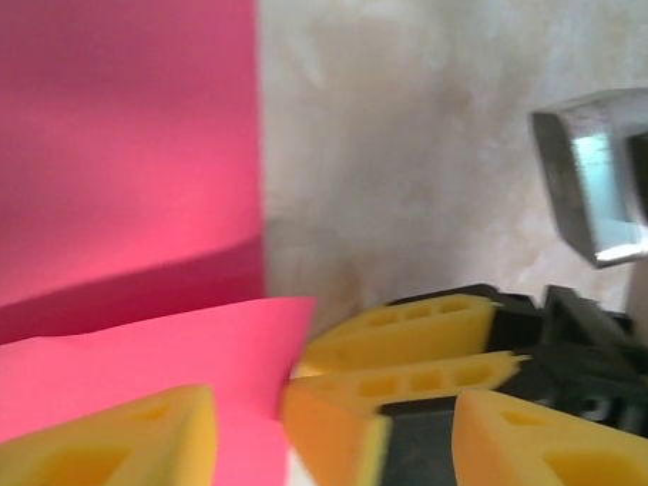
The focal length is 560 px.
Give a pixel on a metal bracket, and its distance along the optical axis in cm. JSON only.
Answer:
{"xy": [596, 184], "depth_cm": 11.8}

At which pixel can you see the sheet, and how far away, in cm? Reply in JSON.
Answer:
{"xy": [70, 79], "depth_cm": 11.0}

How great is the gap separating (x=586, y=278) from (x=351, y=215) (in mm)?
253

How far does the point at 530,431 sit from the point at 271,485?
0.126 m

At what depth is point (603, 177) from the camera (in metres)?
0.117

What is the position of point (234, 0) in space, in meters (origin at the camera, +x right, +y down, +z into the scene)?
(-0.022, -0.059, 0.133)

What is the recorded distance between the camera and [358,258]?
0.622 feet

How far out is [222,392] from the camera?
15.9cm

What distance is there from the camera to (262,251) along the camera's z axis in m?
0.158

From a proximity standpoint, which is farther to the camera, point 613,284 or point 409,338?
point 613,284

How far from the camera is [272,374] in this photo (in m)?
0.170

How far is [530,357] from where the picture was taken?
122mm

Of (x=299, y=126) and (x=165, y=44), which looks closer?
(x=165, y=44)

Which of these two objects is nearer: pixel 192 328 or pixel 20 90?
pixel 20 90

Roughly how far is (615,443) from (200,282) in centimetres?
10.1

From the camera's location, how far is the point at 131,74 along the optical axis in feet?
0.391

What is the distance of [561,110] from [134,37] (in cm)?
9.6

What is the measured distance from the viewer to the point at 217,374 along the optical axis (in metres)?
0.155

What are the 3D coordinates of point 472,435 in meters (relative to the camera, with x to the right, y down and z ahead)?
(0.022, 0.028, 0.084)
